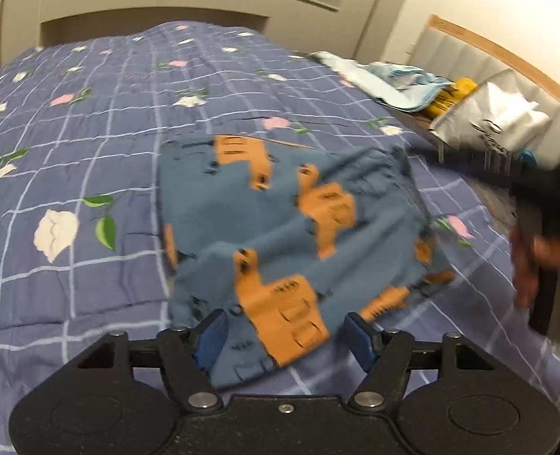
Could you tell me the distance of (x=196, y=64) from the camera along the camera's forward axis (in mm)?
532

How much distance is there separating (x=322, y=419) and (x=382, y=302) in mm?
146

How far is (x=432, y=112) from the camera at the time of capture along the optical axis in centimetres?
90.3

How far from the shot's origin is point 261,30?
4.848ft

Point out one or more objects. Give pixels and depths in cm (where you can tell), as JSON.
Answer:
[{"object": "wooden headboard", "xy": [509, 56]}, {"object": "purple checked bedspread", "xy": [94, 148], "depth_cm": 25.4}, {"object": "light blue cloth", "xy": [397, 83], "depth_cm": 102.2}, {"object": "pants", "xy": [283, 231]}, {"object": "silver bag", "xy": [503, 118], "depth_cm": 57.5}]

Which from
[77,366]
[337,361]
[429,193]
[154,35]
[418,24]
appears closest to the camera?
[77,366]

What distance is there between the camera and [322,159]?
244 mm

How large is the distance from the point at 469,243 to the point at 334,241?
0.685ft

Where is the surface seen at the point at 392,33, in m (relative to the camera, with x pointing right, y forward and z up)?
(0.880, 1.756, 1.586)

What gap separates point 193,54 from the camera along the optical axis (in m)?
0.59

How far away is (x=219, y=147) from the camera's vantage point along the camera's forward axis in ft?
0.75

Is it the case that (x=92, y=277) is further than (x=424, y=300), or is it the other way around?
(x=424, y=300)

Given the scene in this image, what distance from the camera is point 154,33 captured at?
79.2cm

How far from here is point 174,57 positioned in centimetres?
57.2

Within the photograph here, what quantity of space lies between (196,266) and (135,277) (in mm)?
43

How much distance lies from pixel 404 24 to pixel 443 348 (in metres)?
2.44

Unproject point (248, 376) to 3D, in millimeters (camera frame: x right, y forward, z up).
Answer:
(-17, 134, -78)
